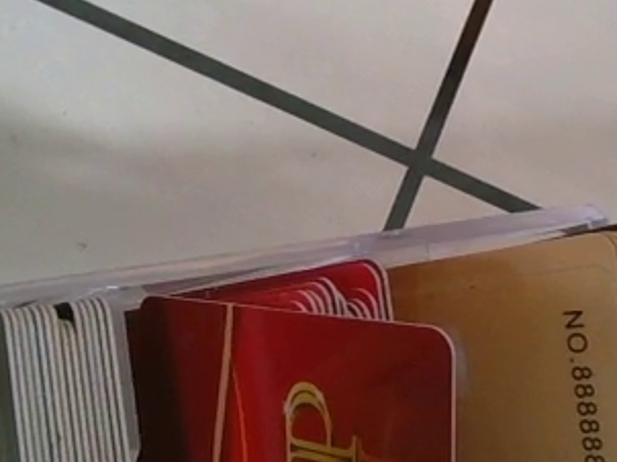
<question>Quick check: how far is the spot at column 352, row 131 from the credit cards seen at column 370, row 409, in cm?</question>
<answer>9 cm.</answer>
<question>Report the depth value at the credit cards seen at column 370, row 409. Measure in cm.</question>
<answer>9 cm.</answer>
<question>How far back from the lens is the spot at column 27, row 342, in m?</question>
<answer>0.10 m.</answer>
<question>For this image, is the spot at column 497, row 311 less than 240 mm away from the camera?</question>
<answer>Yes.</answer>
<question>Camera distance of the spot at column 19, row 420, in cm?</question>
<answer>10 cm.</answer>
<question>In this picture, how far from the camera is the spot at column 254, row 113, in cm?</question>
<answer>17 cm.</answer>
